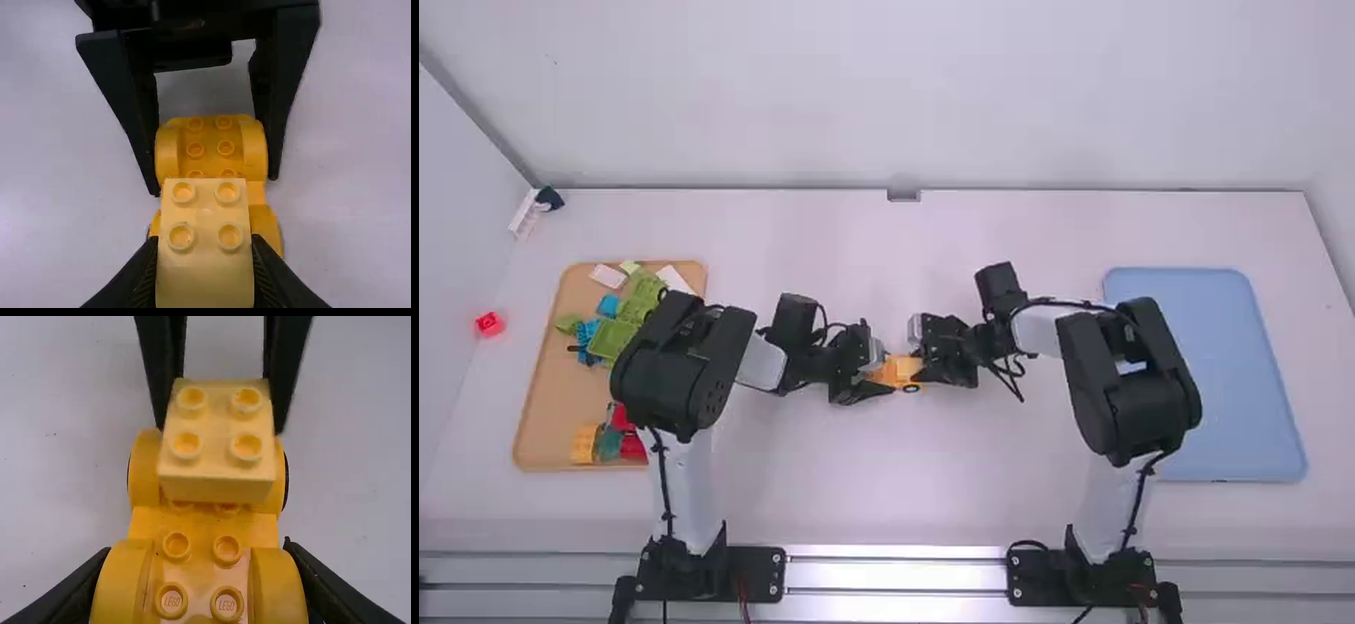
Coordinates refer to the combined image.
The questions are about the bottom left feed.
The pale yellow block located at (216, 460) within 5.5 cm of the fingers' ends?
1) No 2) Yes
2

